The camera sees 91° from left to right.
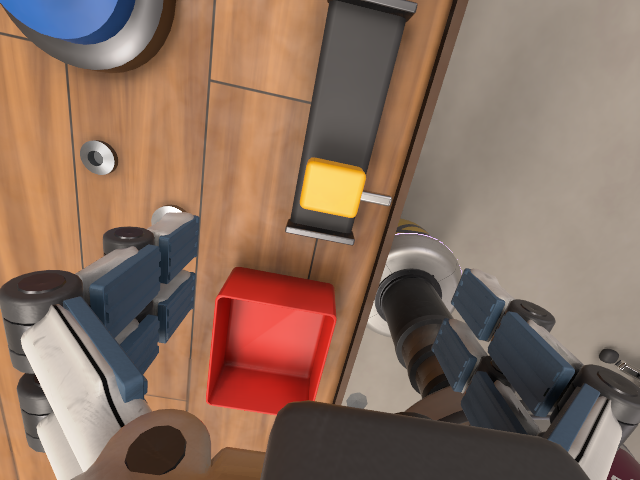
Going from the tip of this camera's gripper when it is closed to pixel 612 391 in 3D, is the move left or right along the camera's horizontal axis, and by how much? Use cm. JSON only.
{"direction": "right", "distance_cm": 7.2}

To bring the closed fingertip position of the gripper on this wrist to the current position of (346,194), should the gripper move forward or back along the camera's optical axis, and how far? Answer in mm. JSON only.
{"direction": "forward", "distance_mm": 133}

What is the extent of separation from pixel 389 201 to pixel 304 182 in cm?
8.0

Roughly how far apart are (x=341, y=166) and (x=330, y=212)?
42mm

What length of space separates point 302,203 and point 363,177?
0.195 ft

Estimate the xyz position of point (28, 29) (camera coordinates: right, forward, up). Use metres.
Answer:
(-0.255, 0.274, 0.184)

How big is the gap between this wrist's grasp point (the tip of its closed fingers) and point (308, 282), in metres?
0.239

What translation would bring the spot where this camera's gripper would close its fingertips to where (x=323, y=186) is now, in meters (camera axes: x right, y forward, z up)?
(0.001, 0.131, 0.070)

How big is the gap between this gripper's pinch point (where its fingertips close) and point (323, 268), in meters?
0.243

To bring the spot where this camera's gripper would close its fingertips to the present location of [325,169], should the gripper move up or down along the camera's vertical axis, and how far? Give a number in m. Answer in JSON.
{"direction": "up", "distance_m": 0.084}

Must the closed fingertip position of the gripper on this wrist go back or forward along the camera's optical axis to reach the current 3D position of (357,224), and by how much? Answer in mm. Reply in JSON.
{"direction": "forward", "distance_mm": 221}

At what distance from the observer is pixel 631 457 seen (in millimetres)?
354

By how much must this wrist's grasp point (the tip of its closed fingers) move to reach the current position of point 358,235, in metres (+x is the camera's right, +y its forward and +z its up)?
(0.044, 0.226, 0.028)

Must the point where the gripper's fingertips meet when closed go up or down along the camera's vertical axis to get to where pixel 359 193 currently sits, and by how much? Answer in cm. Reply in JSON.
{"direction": "up", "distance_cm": 6.4}

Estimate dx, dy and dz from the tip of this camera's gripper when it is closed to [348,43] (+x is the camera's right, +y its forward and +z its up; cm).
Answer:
(2.3, 13.0, 19.7)

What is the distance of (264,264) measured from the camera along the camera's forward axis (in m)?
0.389

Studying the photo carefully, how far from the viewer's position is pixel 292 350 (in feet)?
1.419

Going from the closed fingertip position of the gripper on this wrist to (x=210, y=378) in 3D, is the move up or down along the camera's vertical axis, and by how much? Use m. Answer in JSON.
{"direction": "down", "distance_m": 0.141}

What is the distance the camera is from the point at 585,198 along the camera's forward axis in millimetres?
1220

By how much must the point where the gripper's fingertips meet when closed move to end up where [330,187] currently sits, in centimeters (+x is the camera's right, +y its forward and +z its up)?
(0.7, 13.1, 6.9)
